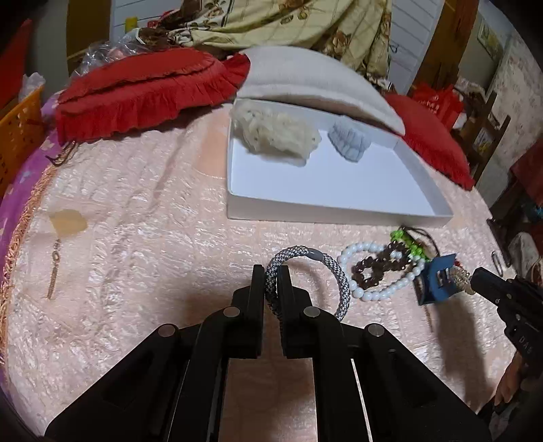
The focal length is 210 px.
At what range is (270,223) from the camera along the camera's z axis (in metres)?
0.19

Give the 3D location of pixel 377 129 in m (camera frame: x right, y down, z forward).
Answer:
(0.207, -0.176, 0.332)

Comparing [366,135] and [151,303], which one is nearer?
[151,303]

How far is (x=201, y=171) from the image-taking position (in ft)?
0.67

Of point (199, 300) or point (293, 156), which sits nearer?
point (199, 300)

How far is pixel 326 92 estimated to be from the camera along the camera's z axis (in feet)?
1.06

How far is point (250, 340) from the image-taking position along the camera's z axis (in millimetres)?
65

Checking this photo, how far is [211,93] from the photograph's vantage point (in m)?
0.26

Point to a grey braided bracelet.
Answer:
[326, 269]

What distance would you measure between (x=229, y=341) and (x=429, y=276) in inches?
7.82

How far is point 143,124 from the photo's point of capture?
221 mm

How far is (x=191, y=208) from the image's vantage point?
178mm

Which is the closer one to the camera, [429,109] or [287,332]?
[287,332]

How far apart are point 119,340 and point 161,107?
10.47 inches

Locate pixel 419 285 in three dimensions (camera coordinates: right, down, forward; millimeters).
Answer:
(166, 70, 179)

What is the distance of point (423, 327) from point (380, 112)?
1.316ft

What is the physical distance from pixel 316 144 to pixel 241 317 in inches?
9.85

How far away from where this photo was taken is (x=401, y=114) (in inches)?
16.70
